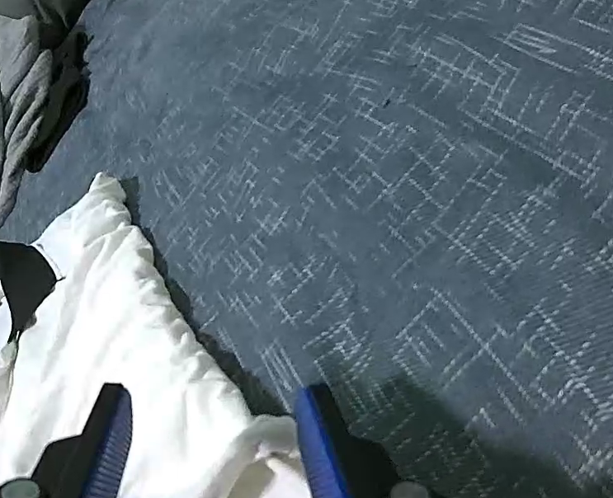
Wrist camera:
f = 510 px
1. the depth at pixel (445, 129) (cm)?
16.7 cm
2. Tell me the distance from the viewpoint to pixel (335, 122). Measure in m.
0.205 m
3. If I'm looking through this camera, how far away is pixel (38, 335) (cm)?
28.7 cm
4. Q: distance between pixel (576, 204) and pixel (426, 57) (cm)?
8.6 cm
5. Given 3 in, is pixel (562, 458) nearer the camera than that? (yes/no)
no
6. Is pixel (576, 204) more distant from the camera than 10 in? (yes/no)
no
